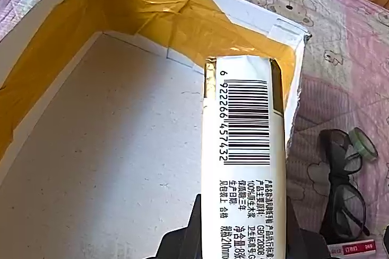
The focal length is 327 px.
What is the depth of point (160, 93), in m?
0.35
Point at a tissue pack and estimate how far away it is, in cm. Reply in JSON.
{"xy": [245, 174], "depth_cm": 8.8}
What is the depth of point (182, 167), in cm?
31.8
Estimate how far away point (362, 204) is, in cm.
35.7
